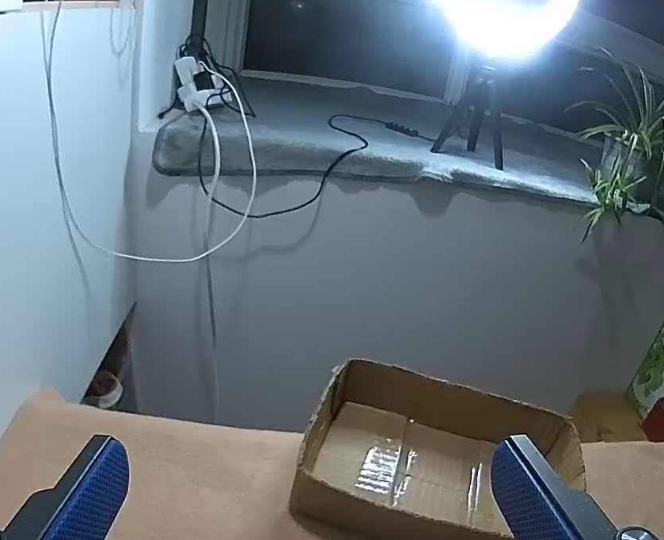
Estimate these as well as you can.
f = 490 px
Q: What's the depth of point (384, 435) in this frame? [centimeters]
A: 48.0 centimeters
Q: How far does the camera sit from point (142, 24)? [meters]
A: 0.633 meters
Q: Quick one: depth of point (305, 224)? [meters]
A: 0.795 meters
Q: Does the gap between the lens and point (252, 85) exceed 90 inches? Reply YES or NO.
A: NO
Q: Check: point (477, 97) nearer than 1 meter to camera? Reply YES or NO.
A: YES
